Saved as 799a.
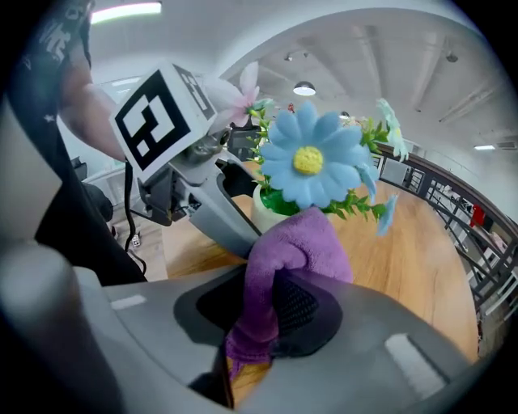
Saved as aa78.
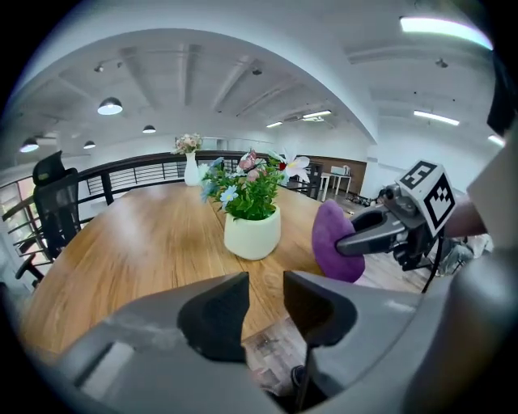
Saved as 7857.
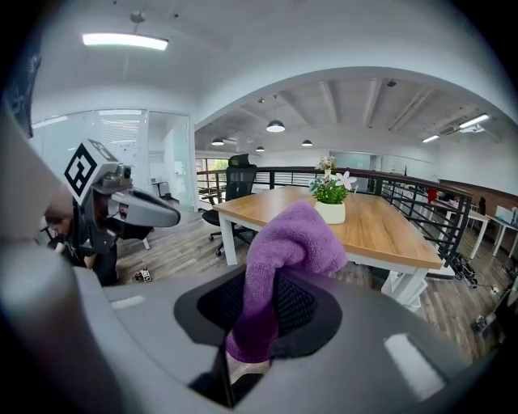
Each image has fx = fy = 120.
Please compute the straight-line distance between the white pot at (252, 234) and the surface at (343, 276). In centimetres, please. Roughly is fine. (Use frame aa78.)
16 centimetres
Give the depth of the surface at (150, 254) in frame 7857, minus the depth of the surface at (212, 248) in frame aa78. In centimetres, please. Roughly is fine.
99 centimetres
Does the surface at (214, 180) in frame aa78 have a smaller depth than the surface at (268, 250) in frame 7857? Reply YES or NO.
NO
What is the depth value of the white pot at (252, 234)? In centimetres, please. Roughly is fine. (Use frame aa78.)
20 centimetres
